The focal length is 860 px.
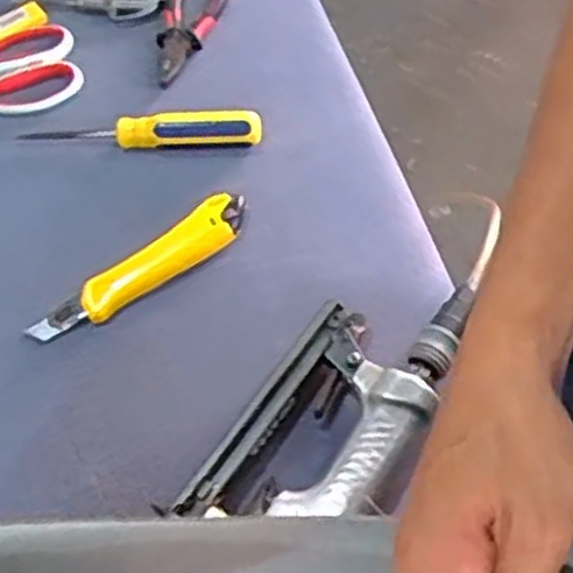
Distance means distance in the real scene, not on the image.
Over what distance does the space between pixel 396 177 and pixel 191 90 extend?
18.8 centimetres

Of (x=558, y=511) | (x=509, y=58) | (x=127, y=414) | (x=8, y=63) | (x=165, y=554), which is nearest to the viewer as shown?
(x=558, y=511)

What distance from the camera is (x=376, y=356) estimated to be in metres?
0.579

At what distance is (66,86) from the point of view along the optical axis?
74.5 cm

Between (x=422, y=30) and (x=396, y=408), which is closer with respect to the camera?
(x=396, y=408)

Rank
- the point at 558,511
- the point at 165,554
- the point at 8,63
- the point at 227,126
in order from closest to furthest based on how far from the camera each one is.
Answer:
the point at 558,511, the point at 165,554, the point at 227,126, the point at 8,63

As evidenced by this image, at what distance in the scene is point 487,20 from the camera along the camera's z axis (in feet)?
6.071

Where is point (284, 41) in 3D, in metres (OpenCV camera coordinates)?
(-0.001, -0.219, 0.756)

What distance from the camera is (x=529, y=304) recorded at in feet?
1.073

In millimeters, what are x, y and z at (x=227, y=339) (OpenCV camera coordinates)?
(-41, 37, 620)

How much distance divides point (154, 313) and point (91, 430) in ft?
0.296

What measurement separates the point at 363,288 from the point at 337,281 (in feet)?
0.067

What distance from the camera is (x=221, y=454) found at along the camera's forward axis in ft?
1.768

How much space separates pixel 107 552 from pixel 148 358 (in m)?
0.262

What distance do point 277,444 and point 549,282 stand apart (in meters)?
0.266

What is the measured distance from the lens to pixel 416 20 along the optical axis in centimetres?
186.4

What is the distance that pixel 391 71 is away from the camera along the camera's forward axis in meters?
1.776

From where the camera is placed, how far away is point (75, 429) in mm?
589

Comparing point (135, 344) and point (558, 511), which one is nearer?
point (558, 511)

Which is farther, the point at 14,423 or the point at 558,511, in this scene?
the point at 14,423

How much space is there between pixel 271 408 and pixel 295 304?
0.098m

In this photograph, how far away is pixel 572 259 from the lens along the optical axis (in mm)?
337

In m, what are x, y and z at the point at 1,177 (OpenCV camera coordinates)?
(-0.229, -0.089, 0.710)
